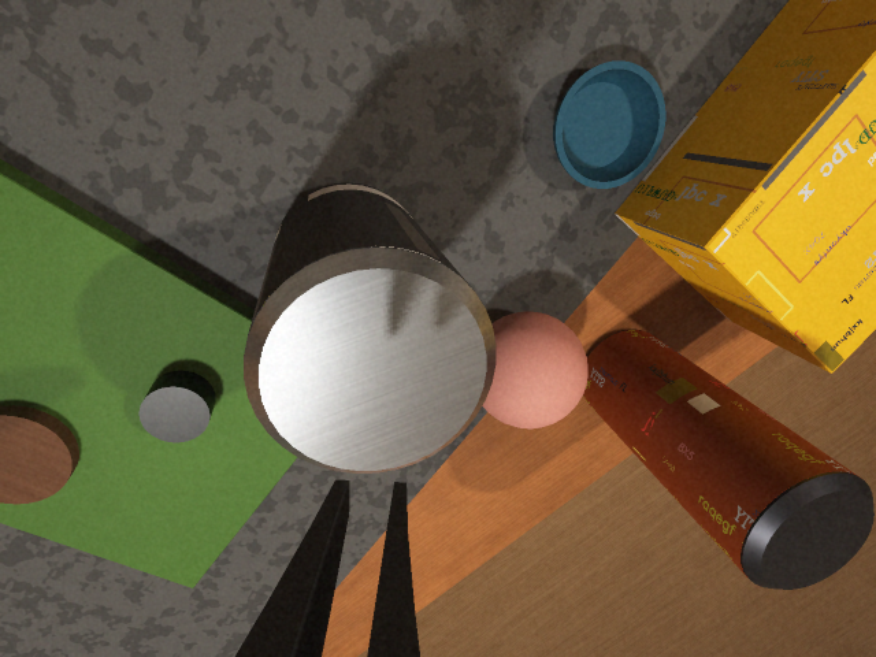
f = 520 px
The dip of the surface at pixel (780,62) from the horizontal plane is 90 deg.
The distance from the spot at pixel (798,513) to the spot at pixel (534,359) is 0.106 meters.
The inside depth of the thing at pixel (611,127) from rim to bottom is 0.012 meters.
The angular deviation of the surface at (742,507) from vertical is 0 deg.
